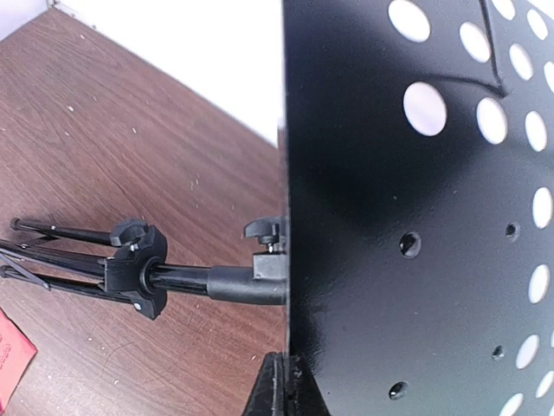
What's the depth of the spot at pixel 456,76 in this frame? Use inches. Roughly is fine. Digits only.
4
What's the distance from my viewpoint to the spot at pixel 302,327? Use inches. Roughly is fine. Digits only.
4
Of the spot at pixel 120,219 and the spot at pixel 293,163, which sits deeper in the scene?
spot at pixel 120,219
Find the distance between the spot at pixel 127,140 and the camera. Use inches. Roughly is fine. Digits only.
17
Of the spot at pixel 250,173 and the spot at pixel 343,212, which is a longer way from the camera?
spot at pixel 250,173
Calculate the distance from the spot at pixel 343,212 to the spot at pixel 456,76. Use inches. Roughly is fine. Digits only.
3
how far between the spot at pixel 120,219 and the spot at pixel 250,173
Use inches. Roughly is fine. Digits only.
9
